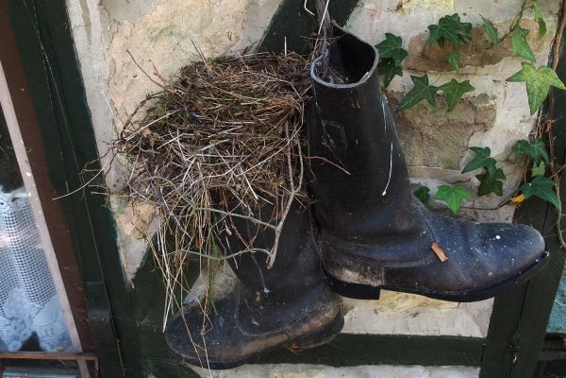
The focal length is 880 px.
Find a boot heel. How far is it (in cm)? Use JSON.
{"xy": [354, 289], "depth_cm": 118.7}
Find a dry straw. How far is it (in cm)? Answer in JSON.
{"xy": [217, 153], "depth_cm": 105.4}
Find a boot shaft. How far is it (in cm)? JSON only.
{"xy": [356, 146], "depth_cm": 104.5}
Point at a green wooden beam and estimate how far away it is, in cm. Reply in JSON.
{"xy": [375, 351], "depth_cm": 135.4}
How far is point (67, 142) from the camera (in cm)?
120.8
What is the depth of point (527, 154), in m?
1.175
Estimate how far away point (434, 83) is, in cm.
117.2
